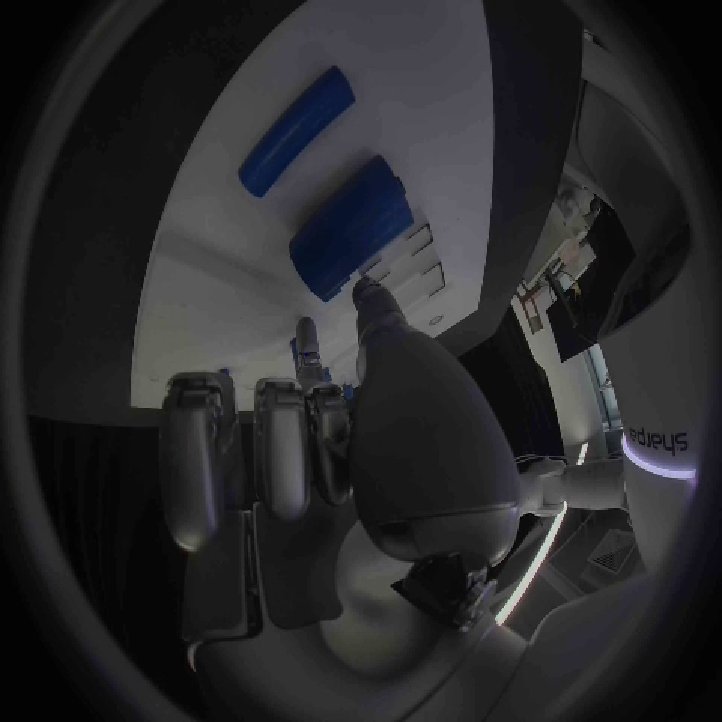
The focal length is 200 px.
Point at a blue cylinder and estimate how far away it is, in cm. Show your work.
Pixel: (369, 211)
Endpoints: (301, 275), (400, 183)
Apparent size = √((400 - 301)² + (275 - 183)²) = 135 px
Real size ≈ 6.0 cm
Depth = focal length × real size / apparent size = 200 × 6.0 / 135 = 8.9 cm
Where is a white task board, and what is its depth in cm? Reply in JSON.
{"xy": [224, 289], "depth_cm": 10.0}
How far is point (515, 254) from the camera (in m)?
0.220
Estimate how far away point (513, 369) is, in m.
1.309
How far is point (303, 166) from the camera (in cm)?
7.8
